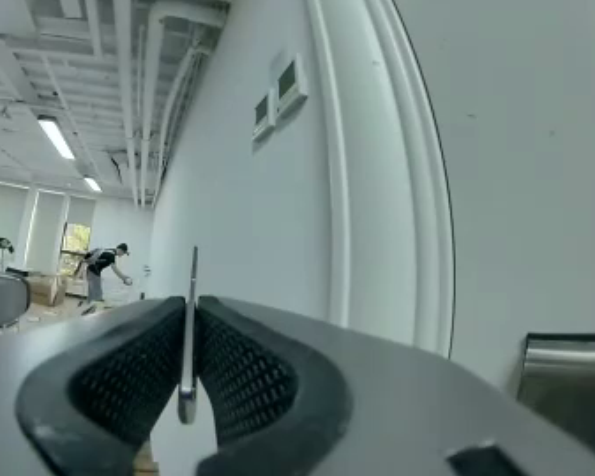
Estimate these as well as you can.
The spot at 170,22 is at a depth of 89.8 centimetres.
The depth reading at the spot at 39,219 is 262.5 centimetres.
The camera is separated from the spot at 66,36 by 83.0 centimetres.
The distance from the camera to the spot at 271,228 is 47.8 centimetres.
